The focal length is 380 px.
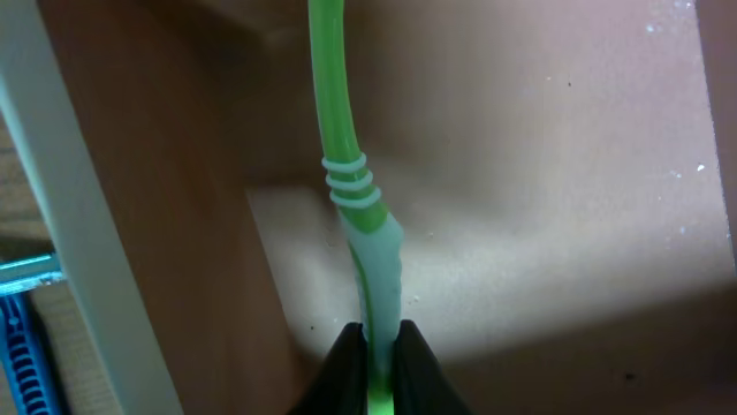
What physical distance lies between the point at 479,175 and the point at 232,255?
9.5 cm

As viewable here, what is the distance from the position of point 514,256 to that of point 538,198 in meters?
0.025

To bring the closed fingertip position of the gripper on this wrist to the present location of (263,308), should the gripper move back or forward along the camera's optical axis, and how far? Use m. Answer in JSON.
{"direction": "forward", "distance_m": 0.034}

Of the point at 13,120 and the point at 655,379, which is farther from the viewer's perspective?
the point at 655,379

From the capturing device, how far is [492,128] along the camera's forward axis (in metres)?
0.145

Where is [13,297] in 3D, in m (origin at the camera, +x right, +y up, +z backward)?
(-0.135, -0.034, -0.140)

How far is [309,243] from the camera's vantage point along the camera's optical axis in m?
0.147

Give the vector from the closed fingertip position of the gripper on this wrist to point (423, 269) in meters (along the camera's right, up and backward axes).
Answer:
(0.022, 0.009, -0.055)

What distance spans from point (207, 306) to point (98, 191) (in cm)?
3.9

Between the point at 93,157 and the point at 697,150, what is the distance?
19.8cm

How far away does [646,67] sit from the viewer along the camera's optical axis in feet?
0.473

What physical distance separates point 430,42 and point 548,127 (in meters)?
0.057

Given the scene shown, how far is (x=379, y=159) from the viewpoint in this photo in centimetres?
14.4

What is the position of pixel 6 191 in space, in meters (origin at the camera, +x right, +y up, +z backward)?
(-0.138, 0.006, -0.140)

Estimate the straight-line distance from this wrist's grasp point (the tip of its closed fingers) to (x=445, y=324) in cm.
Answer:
6.8

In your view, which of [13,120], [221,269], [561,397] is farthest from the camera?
[561,397]

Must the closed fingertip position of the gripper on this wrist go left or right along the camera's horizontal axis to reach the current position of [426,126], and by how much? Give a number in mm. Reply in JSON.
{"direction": "right", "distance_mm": 22}

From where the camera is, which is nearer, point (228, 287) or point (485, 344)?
point (228, 287)

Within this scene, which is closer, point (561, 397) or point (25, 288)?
point (25, 288)

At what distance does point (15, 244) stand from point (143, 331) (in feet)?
0.418

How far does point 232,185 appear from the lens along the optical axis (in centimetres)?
13.3

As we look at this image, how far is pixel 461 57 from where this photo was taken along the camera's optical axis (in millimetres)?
141

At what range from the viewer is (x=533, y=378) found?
0.158 metres

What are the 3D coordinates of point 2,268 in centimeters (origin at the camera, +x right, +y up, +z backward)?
(-13.3, -2.1, -13.4)

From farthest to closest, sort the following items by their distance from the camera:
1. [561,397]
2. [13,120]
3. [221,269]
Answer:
[561,397], [221,269], [13,120]

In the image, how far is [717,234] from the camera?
154 mm

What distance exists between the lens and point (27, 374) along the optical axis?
0.461ft
